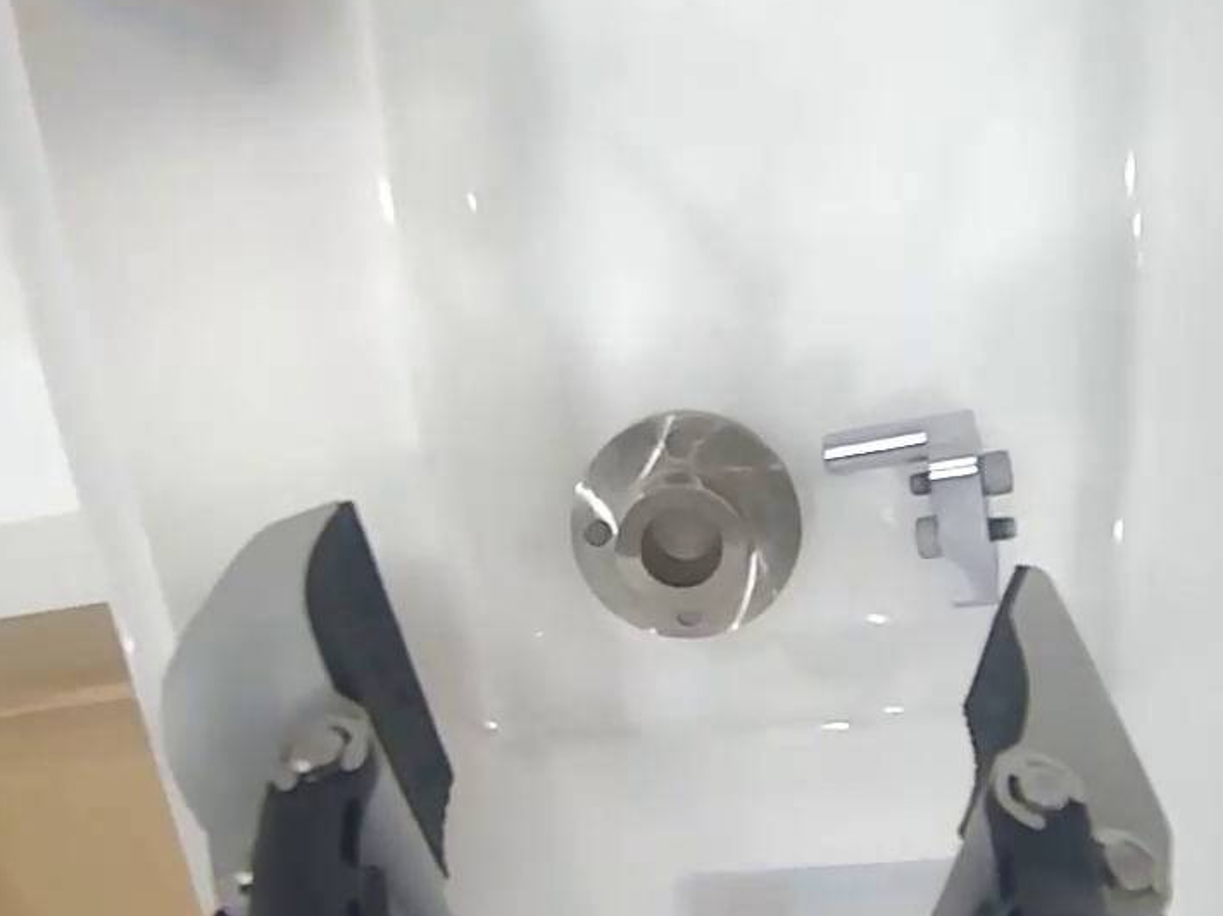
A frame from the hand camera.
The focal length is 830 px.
From the lens, the round metal flange at (x=682, y=511) is about 7.4 inches away.
The true width of the round metal flange at (x=682, y=511) is 2.1 inches.
